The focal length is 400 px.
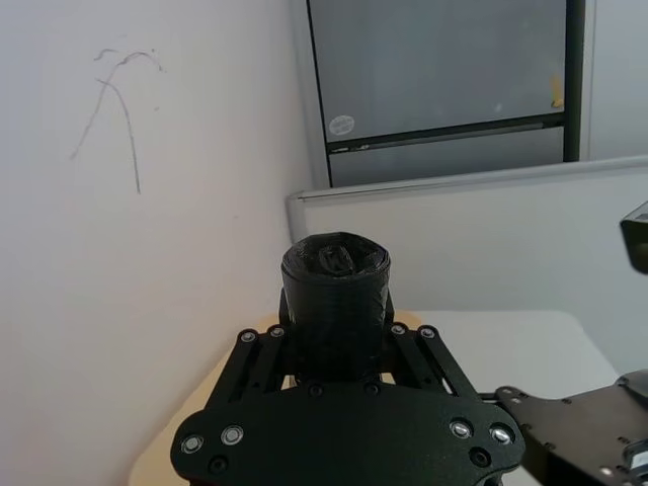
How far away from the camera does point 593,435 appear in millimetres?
215

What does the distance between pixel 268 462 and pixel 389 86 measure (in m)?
0.99

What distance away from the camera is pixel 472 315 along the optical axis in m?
0.71

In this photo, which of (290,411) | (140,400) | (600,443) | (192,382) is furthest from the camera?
(192,382)

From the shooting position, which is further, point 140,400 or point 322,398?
point 140,400

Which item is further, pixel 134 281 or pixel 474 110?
pixel 474 110

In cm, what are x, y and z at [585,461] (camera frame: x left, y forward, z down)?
(-13.1, 19.8, 10.8)

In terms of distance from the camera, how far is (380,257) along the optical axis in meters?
0.14

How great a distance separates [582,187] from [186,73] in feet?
2.31

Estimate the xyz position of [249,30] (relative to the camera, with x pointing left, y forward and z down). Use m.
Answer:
(0.134, 0.722, -0.389)

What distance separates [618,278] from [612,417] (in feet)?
2.15

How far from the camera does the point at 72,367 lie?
0.32 metres

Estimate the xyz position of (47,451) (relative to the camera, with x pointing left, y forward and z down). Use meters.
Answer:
(0.202, 0.290, 0.152)

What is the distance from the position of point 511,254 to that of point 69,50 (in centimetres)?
76.3

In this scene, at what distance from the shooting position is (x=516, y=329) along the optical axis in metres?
0.63

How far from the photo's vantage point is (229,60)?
2.092 feet

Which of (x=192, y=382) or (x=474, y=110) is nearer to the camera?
(x=192, y=382)

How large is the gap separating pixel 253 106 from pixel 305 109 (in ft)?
1.06

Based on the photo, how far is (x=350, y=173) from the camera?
103.6 cm

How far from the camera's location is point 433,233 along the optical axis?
0.81 m

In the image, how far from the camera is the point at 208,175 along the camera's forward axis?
0.55m

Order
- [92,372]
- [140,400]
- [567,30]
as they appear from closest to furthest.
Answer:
[92,372] → [140,400] → [567,30]

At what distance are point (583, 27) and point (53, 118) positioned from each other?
99.7cm
